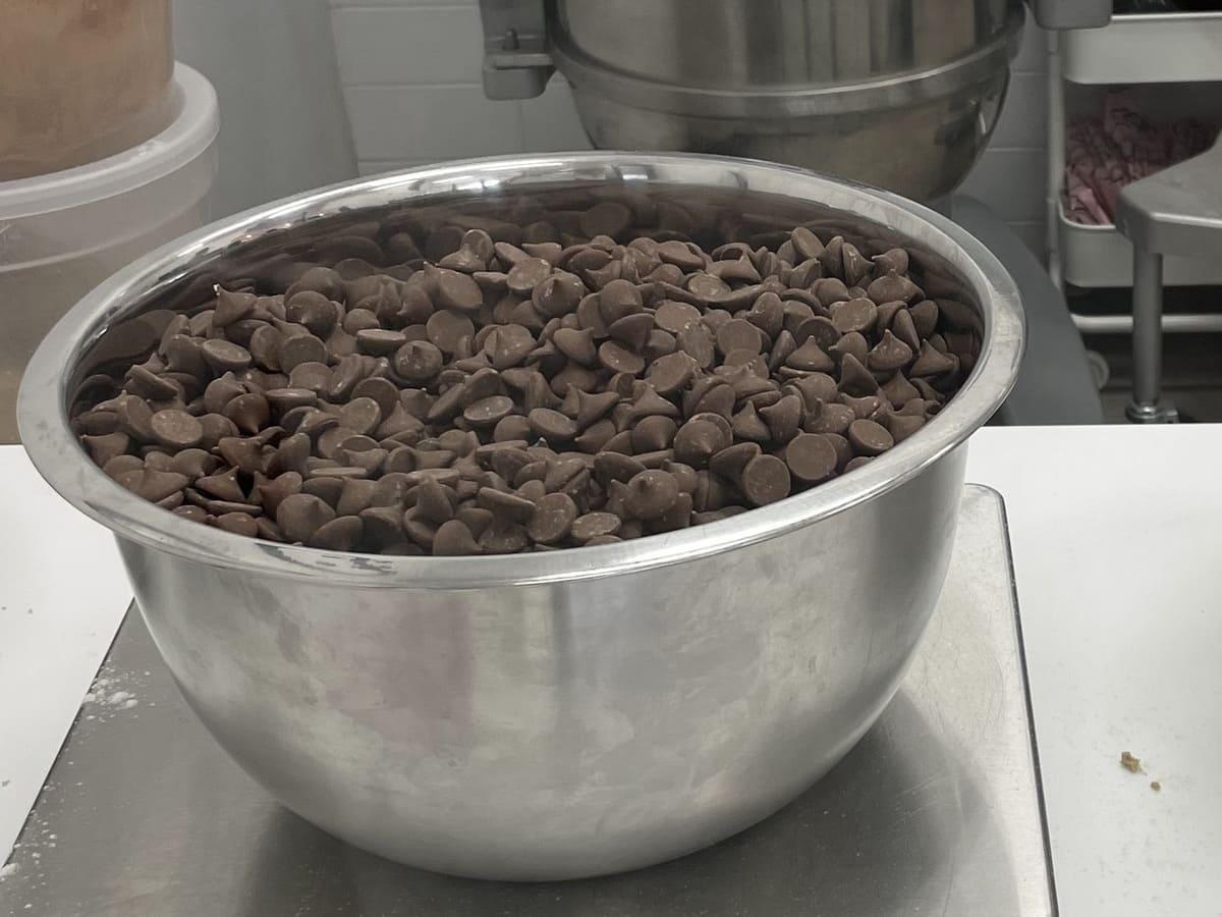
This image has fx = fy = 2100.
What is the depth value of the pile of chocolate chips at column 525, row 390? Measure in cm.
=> I'd estimate 66.0 cm.
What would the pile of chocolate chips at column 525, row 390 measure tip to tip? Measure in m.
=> Approximately 0.285 m.
